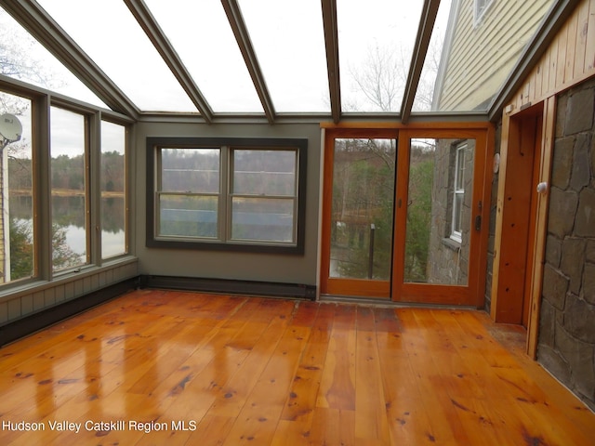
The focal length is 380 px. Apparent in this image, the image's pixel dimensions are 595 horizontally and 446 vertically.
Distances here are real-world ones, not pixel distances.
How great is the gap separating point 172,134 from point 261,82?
5.08ft

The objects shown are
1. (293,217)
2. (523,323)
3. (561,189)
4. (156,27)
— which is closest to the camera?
(561,189)

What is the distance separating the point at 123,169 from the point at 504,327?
457 cm

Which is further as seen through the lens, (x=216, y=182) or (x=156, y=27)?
(x=216, y=182)

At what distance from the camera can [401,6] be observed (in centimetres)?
283

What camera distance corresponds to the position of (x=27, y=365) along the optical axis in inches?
104

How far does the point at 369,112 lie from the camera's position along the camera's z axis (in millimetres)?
4258

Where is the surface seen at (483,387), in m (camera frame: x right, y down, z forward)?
(1.23, 1.09, 2.49)

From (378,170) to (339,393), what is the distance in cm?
269

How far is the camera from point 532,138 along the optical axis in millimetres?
3564

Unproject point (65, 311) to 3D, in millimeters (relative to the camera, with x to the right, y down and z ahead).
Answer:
(-2229, 853, 3623)

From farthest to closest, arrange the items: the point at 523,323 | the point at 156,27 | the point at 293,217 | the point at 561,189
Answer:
1. the point at 293,217
2. the point at 523,323
3. the point at 156,27
4. the point at 561,189

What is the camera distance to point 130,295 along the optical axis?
15.0 ft

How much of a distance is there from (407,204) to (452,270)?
91 centimetres

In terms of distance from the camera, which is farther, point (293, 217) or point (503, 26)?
point (293, 217)

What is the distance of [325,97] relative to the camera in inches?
159

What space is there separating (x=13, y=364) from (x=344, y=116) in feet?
12.3

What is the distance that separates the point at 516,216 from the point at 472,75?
144cm

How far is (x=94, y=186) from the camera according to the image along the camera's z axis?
401cm

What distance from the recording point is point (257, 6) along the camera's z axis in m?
2.91

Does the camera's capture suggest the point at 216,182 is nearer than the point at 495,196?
No

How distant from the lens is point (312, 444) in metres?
1.89

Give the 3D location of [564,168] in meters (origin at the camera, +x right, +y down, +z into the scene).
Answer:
(1.84, -0.38, 2.60)
